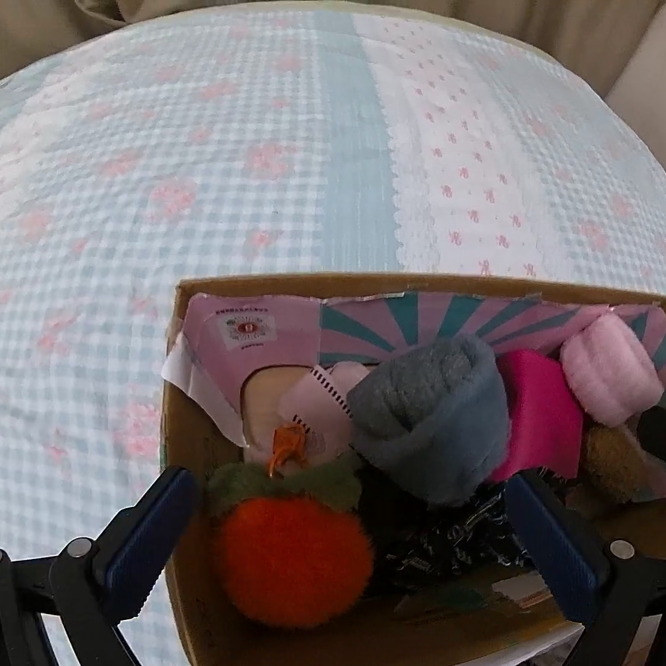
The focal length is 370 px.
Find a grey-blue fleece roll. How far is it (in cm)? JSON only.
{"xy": [430, 414], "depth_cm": 18.4}
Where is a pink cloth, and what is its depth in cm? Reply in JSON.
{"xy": [609, 370], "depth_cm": 19.0}
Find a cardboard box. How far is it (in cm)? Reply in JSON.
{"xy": [390, 638], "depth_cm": 13.7}
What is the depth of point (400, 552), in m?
0.192
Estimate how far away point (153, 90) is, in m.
0.327
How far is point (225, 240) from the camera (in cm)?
27.6
